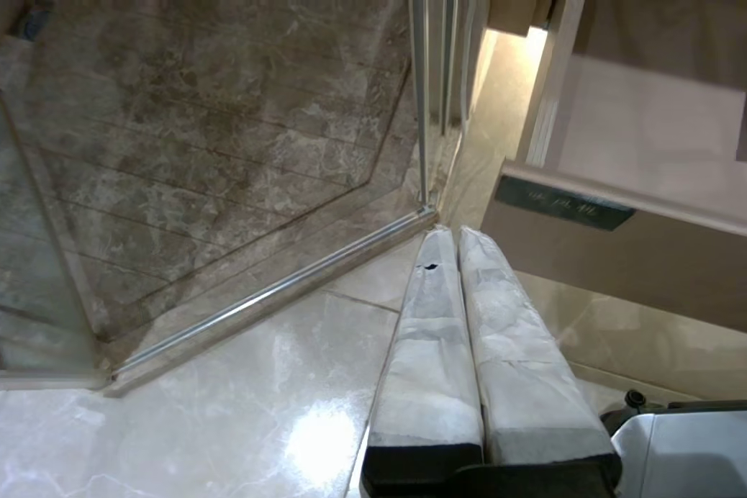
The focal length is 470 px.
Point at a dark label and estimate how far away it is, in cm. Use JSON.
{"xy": [597, 213], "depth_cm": 33.2}
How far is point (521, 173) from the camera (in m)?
0.306
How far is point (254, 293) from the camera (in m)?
0.708
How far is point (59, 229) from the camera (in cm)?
74.4
